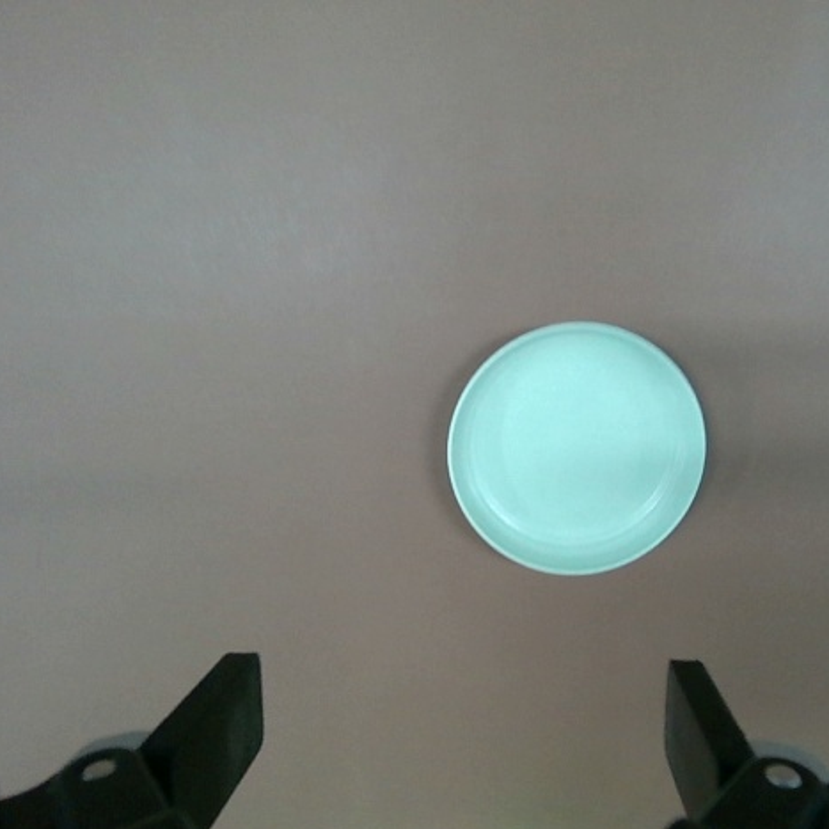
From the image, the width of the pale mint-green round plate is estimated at 0.199 meters.
